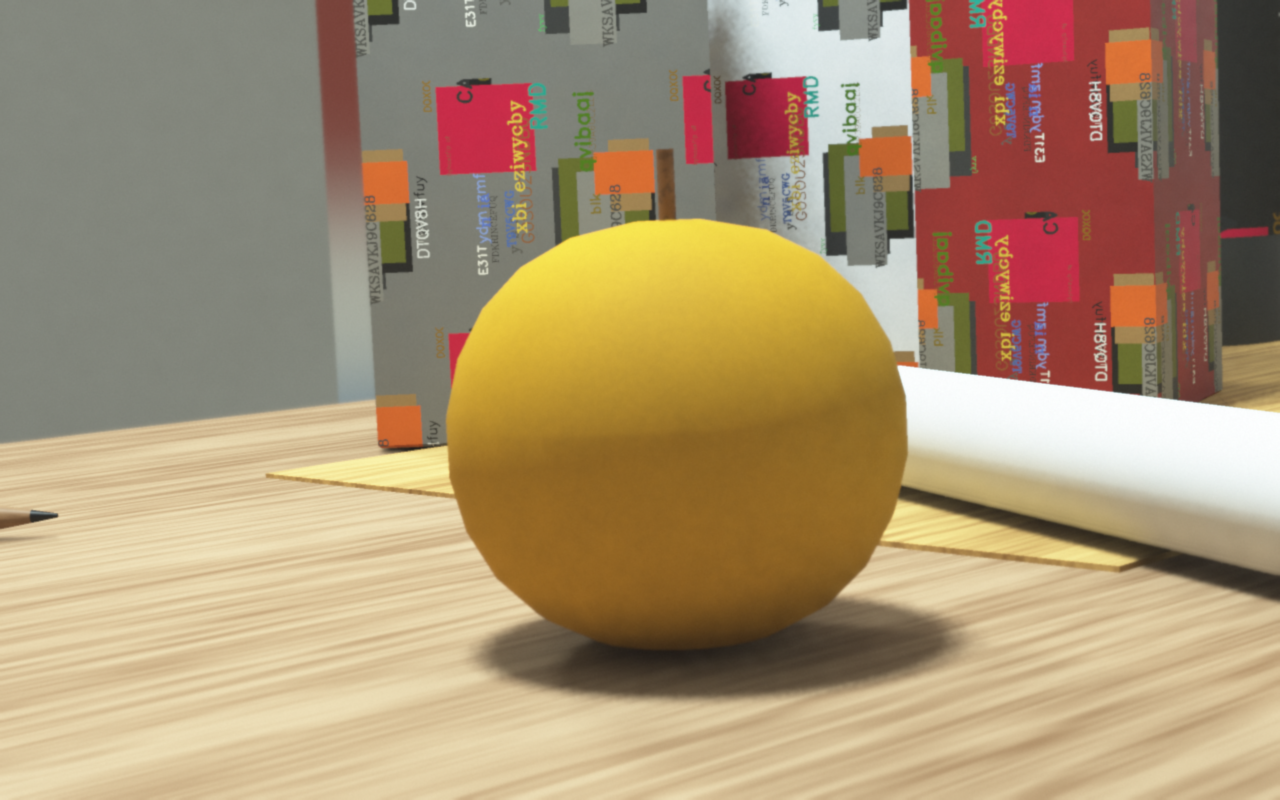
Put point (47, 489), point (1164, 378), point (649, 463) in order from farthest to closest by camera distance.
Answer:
point (1164, 378), point (47, 489), point (649, 463)

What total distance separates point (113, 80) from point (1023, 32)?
16.795ft

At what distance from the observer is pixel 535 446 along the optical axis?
0.267m

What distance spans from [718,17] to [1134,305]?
0.172 meters

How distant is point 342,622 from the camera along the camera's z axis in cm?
32.1

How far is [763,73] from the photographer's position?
24.50 inches

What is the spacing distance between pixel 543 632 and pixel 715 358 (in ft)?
0.214

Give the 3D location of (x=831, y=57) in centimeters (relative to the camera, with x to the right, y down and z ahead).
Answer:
(5.8, -10.3, 61.3)

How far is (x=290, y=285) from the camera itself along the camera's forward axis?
604.7 cm

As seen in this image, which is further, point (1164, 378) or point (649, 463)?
point (1164, 378)

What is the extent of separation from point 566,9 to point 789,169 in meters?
0.116

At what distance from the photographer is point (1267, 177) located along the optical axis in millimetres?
753

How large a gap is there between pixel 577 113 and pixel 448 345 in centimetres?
7.0

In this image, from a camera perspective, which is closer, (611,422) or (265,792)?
(265,792)

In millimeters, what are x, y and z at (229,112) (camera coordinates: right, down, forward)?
(-1170, -819, 5792)

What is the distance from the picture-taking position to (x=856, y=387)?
0.892ft

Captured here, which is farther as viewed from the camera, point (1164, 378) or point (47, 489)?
point (1164, 378)

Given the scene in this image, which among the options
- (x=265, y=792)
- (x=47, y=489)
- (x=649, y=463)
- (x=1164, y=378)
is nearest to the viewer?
(x=265, y=792)

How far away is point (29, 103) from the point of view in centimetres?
510.3

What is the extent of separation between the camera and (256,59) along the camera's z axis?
589.8 centimetres

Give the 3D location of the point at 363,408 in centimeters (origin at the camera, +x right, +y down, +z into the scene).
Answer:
(-9.1, 0.3, 66.9)

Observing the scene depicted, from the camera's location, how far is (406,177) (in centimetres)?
53.6

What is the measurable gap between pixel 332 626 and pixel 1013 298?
27.3 centimetres
